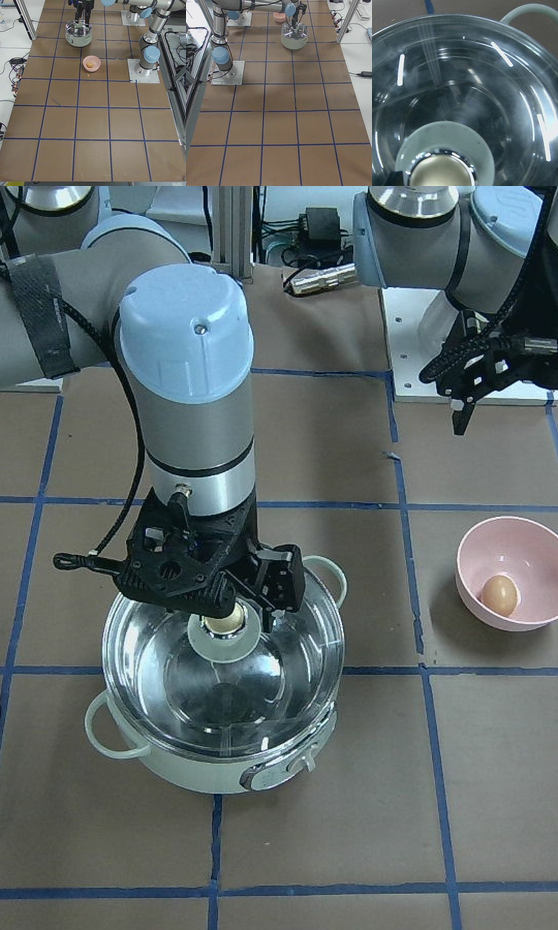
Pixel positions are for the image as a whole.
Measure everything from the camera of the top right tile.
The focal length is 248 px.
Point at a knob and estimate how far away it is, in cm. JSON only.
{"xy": [441, 182], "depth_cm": 14.8}
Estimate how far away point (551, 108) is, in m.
0.22
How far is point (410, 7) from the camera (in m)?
0.34
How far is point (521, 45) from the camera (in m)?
0.21
